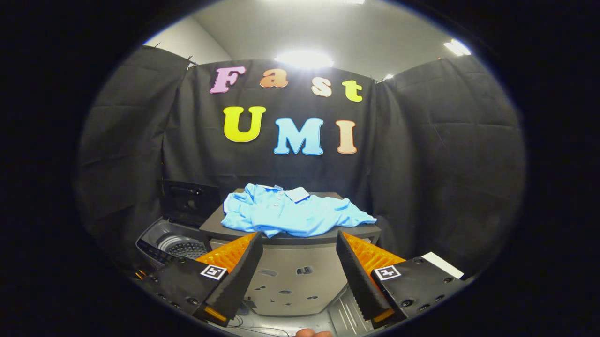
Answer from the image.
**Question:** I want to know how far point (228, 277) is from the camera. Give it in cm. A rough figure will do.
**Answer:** Depth: 6cm.

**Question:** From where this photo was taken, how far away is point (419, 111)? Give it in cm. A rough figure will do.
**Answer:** Its depth is about 69cm.

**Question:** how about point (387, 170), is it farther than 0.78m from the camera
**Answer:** Yep.

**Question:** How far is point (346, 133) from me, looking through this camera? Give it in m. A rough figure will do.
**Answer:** That's 1.11m.

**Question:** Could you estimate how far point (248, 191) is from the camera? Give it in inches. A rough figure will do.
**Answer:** The camera is 16in from point (248, 191).

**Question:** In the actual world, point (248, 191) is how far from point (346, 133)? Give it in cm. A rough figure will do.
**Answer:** Around 95cm, point to point.

